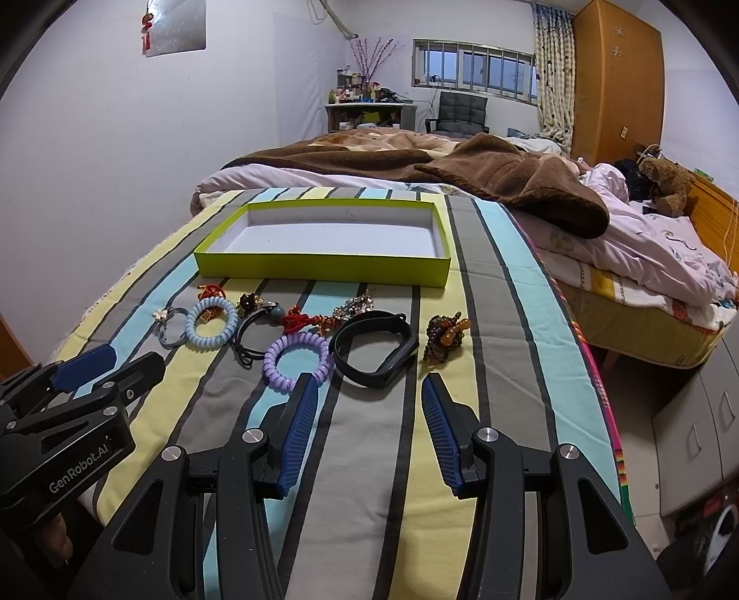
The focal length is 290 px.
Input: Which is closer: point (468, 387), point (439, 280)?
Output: Point (468, 387)
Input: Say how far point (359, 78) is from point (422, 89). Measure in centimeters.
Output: About 63.6 centimeters
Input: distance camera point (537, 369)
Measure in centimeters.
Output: About 19.1 centimeters
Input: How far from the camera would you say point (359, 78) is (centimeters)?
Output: About 209.9 centimeters
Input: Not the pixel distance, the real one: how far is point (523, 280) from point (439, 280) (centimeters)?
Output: About 10.2 centimeters
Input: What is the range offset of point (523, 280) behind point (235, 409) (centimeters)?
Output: About 10.8 centimeters
